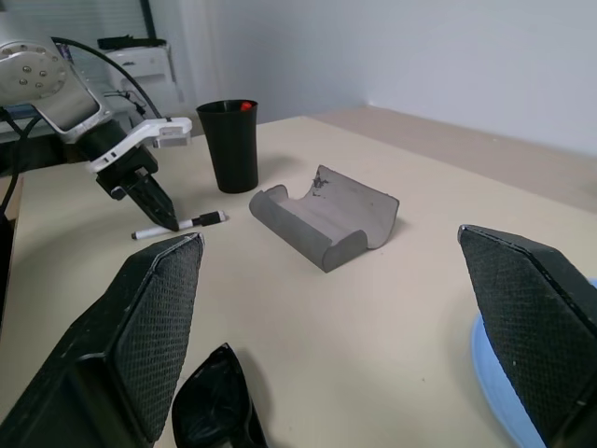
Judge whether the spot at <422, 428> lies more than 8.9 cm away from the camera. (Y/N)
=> Y.
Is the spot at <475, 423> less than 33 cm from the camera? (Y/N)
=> Y.
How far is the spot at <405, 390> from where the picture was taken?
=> 23.4 cm.
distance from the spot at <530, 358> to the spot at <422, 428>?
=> 17.2 cm.
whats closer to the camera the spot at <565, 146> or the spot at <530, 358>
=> The spot at <530, 358>.
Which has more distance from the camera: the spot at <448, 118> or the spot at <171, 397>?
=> The spot at <448, 118>.
